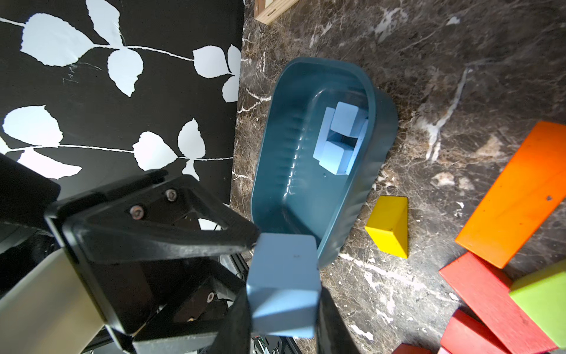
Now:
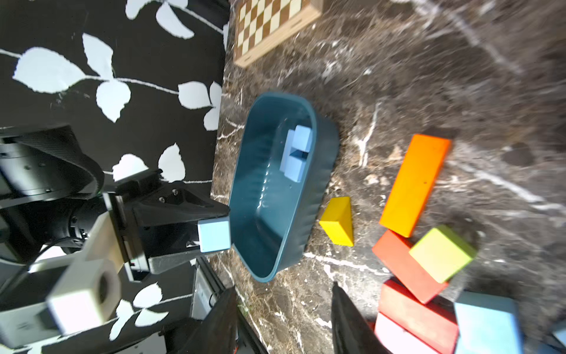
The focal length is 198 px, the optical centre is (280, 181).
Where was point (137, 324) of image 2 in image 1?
hidden
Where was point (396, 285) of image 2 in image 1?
[474, 322]
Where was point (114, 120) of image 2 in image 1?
[129, 95]
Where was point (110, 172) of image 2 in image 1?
[131, 150]
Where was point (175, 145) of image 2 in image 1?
[193, 121]
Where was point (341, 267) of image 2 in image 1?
[387, 279]
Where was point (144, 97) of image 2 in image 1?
[158, 67]
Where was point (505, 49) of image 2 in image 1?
out of view
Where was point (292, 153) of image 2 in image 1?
[330, 137]
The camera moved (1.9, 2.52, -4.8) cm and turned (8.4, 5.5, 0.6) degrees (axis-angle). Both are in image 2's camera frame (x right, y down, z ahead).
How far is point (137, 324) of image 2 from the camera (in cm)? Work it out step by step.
Same point in image 1: hidden, so can't triangulate
Depth by eye ≈ 61.6 cm
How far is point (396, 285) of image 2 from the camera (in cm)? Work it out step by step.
Same point in image 1: (474, 322)
Lens distortion: small, but non-square pixels can throw off triangulation
Depth by eye ≈ 19.9 cm
